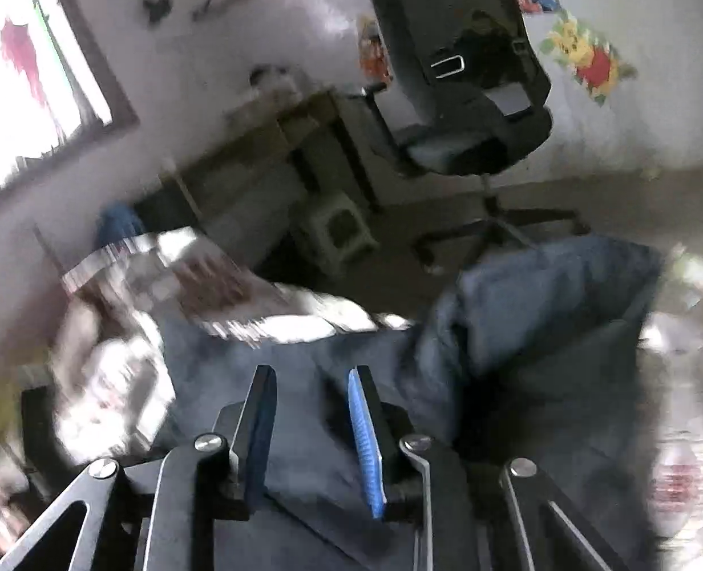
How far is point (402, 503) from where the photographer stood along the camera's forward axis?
0.066 metres

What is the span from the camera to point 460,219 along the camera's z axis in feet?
4.851

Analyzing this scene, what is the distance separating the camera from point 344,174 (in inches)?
70.57

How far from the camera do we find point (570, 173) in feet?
4.528

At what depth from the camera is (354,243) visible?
153.3 cm

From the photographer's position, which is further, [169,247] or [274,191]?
[274,191]

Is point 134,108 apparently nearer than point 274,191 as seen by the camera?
Yes

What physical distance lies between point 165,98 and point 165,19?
465mm

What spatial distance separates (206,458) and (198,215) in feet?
2.781

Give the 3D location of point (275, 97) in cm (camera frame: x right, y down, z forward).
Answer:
(-30.5, -80.8, 132.3)

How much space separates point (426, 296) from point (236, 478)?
45.41 inches

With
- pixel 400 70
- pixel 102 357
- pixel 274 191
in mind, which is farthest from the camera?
pixel 274 191

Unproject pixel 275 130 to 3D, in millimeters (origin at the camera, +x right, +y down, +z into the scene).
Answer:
(-261, -555, 1144)

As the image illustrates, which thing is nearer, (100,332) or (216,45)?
(100,332)

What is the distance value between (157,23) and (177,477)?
1721 mm

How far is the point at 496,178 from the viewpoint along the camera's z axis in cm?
155.1

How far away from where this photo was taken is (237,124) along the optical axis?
54.59 inches

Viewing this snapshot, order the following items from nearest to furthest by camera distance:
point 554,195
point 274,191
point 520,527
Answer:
point 520,527 < point 554,195 < point 274,191

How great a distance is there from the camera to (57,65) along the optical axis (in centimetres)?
72.1

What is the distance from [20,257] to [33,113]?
1.708ft

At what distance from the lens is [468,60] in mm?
628

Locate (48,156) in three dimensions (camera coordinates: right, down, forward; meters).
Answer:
(-0.913, -0.409, 0.716)

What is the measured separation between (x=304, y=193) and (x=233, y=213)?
21.10 inches
